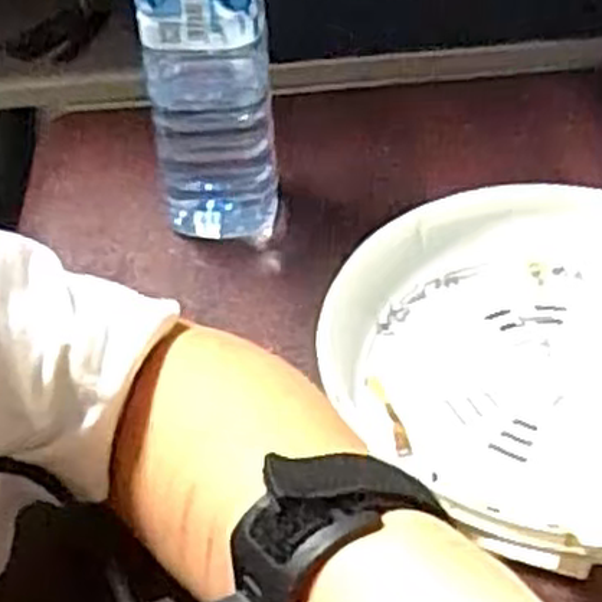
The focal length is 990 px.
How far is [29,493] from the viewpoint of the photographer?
34.7 centimetres

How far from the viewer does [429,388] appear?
1.451 feet

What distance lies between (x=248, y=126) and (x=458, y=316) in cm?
14.2

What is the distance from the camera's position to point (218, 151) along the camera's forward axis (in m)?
0.52

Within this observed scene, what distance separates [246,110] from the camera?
496mm

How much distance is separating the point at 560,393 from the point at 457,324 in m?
0.06

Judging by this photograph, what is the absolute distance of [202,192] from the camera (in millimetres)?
535

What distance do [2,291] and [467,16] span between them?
504 mm

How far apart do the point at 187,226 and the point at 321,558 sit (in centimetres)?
33.5

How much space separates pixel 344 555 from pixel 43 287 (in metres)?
0.14

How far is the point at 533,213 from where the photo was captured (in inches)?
19.80

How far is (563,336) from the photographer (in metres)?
0.47

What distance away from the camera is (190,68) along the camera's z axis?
478mm

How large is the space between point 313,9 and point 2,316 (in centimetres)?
48.9

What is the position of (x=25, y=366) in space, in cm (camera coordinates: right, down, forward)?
(-8.5, 2.0, 29.7)

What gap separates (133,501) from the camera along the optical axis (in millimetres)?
320

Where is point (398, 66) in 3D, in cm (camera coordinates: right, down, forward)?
(6.2, -15.2, 64.8)

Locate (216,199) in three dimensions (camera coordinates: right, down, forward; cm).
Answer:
(-4.7, -5.5, 53.7)
